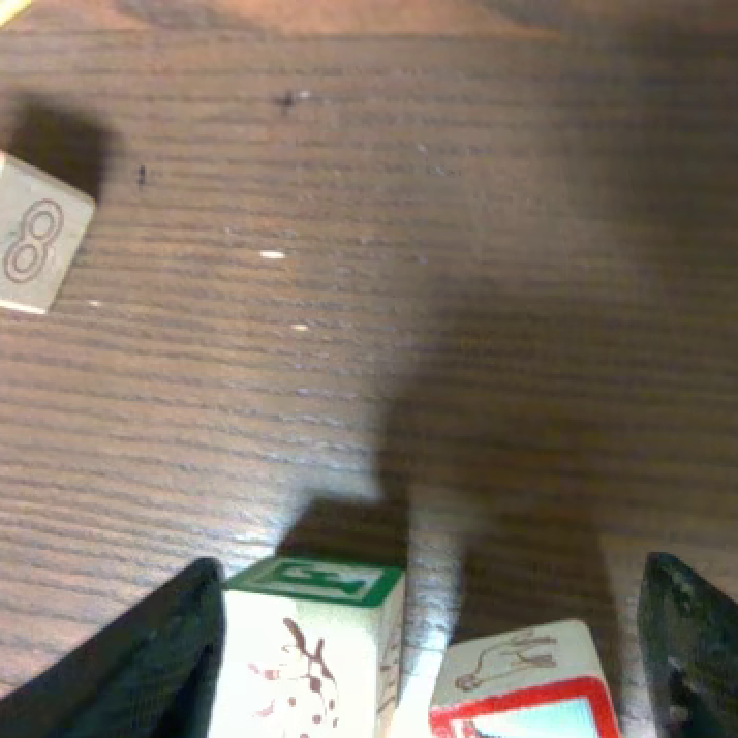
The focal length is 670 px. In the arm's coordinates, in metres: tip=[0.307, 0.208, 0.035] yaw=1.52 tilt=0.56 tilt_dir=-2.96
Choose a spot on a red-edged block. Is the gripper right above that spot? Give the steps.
Red-edged block: at (521, 685)
Spot straight below the gripper: (452, 563)
Error right in the picture ≈ 0.014 m
Error up in the picture ≈ -0.016 m
Picture right, in the arm's axes = (cos(yaw), sin(yaw)) = (cos(1.52), sin(1.52)) = (0.051, 0.999)
Picture up, in the arm's axes = (-sin(yaw), cos(yaw)) = (-0.999, 0.051)
Move = error right × picture right + error up × picture up = 0.014 × (0.051, 0.999) + (-0.016) × (-0.999, 0.051) = (0.017, 0.013) m
New position = tip + move = (0.307, 0.208) + (0.017, 0.013) = (0.324, 0.221) m
Length of the move = √(0.017² + 0.013²) = 0.021 m
Lined up (within 0.02 m)? 0.021 ≥ 0.02, so no
